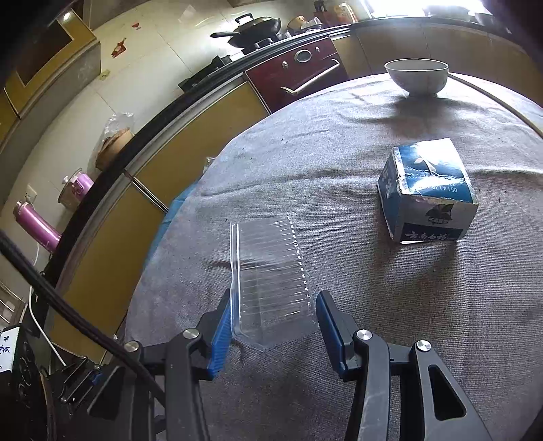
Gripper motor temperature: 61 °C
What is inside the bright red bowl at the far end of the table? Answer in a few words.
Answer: The bowl is white or grey, not red.
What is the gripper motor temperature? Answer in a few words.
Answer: 61 °C
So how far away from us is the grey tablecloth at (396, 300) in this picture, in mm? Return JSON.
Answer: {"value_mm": 112}
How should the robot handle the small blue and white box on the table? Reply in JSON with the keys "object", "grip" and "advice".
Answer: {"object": "blue and white box", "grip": "gentle, on two opposite sides", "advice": "Close the fingers slowly so the box isn't crushed, then lift it straight up."}
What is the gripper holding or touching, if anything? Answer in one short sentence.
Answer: The gripper has a clear, ridged plastic object between its fingers.
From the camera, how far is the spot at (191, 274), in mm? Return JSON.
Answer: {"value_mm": 229}
